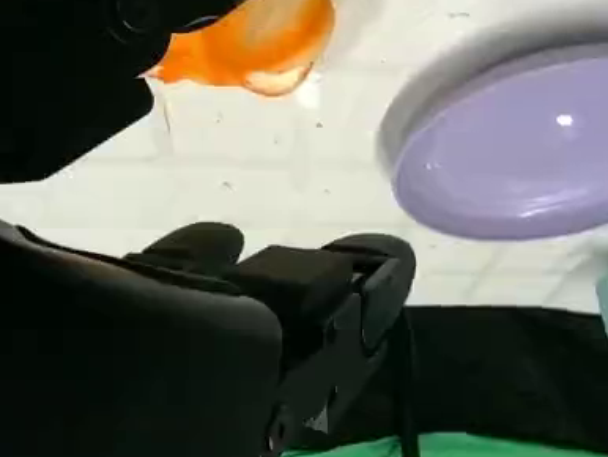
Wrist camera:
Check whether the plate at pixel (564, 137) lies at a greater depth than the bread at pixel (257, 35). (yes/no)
Yes
